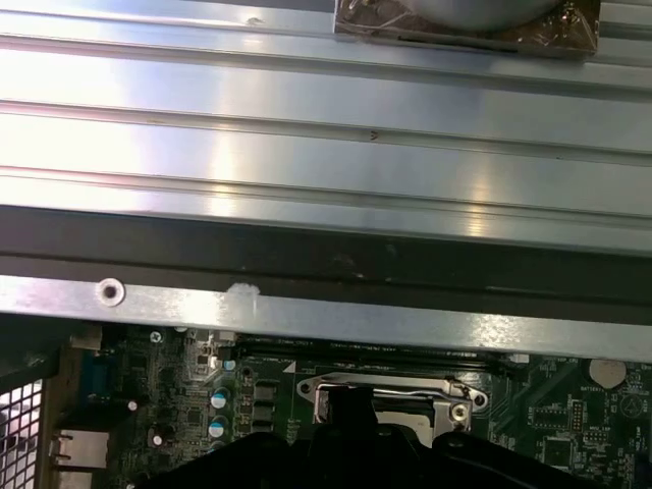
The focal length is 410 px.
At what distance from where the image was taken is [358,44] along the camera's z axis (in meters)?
0.248

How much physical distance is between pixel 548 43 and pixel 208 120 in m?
0.211

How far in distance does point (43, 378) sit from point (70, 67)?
18.2 centimetres

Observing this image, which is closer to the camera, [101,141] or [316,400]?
[316,400]

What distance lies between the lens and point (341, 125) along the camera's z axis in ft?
0.818

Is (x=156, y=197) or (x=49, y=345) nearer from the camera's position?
(x=49, y=345)

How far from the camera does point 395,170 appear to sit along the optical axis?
0.249 meters

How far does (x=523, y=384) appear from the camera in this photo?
8.59 inches

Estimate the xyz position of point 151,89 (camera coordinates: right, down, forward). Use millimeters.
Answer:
(-105, -97, 244)

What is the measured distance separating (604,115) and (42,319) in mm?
315

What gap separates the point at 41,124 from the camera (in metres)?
0.241

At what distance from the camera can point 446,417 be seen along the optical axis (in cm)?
21.0

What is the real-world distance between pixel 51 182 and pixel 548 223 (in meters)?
0.303

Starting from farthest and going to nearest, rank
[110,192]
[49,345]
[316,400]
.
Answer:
[110,192] > [316,400] > [49,345]

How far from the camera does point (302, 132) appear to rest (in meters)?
0.249

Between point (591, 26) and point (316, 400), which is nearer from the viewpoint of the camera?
point (316, 400)

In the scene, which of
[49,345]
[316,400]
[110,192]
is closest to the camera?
[49,345]

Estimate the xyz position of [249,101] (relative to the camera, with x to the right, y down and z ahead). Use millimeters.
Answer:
(-46, -90, 246)

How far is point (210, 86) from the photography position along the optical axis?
246 millimetres

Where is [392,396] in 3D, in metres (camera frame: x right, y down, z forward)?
(0.037, 0.078, 0.213)

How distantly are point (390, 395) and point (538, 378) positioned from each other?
0.269 ft

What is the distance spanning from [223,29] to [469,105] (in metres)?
0.159

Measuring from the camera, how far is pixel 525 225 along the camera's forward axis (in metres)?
0.247
